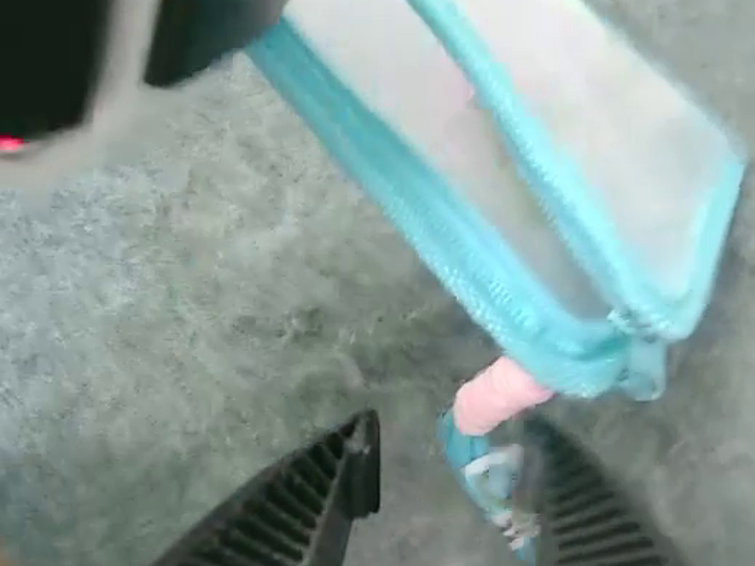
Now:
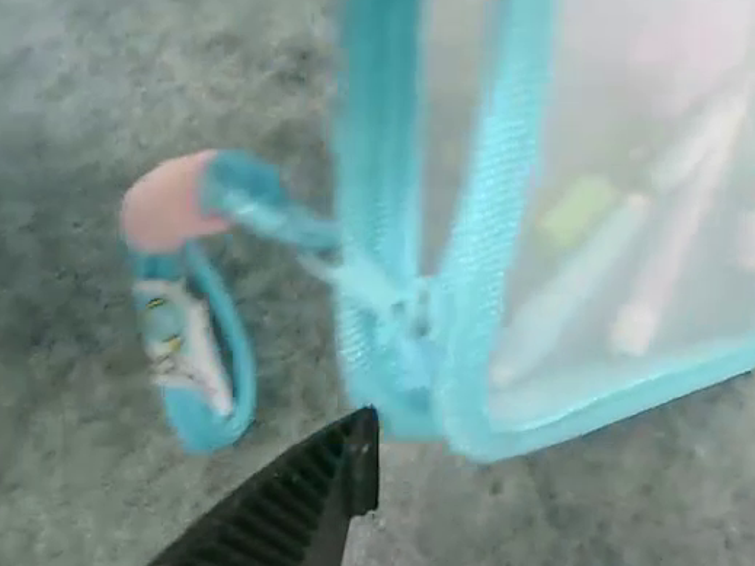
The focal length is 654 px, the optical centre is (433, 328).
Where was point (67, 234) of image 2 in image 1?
[140, 535]
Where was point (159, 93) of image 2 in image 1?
[197, 385]
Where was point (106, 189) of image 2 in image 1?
[167, 483]
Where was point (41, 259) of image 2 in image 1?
[121, 565]
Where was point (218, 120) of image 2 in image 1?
[252, 391]
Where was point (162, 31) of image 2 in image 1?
[191, 333]
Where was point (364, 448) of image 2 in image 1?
on the gripper
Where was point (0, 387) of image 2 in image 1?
out of view
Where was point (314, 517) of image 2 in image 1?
on the gripper
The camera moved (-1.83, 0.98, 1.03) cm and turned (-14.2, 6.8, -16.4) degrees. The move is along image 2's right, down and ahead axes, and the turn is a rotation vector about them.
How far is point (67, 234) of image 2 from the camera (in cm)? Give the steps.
Match in image 1: (140, 535)
Lens distortion: small
Without the rotation = (140, 535) rotated by (14.2, -6.8, 16.4) degrees = (27, 272)
Parallax in x = 27 - 67 = -40 px
Pixels from centre = 27 - 433 = -406 px
Depth = (focal length * move right - pixels from centre * move ahead) / parallax = (654 * (-1.83) - (-406) * 1.03) / (-40) = (-1196.82 - (-418.18)) / (-40) = -778.64 / (-40) = 19.5 cm
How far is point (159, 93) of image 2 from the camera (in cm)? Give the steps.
Match in image 1: (197, 385)
Lens distortion: small
Without the rotation = (197, 385) rotated by (14.2, -6.8, 16.4) degrees = (116, 136)
Parallax in x = 116 - 159 = -43 px
Pixels from centre = 116 - 433 = -317 px
Depth = (focal length * move right - pixels from centre * move ahead) / parallax = (654 * (-1.83) - (-317) * 1.03) / (-43) = (-1196.82 - (-326.51)) / (-43) = -870.31 / (-43) = 20.2 cm
